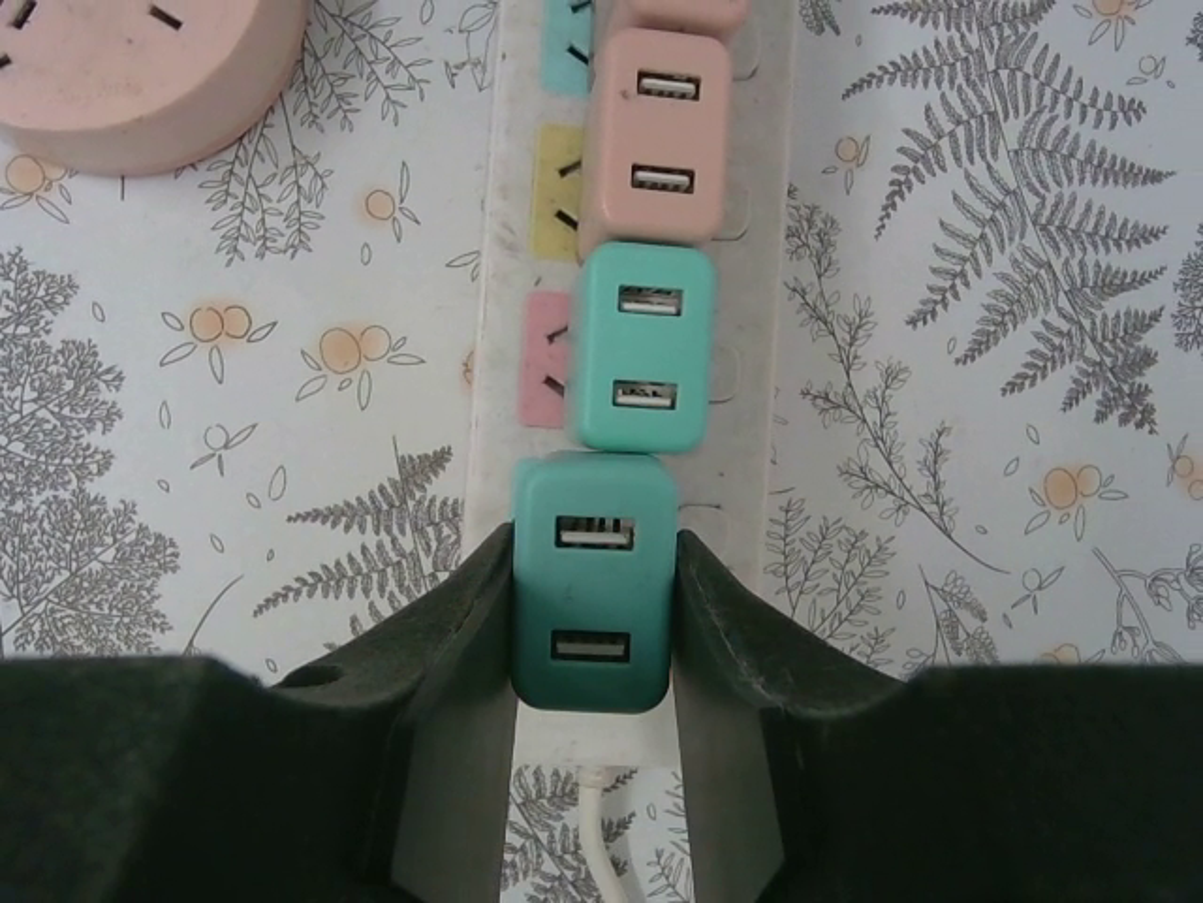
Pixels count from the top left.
Query: so where's the white power strip relative to the camera? x, y, z please, in cm, axes x right, y down, z forward.
Result: 3.1, 0.7, 19.2
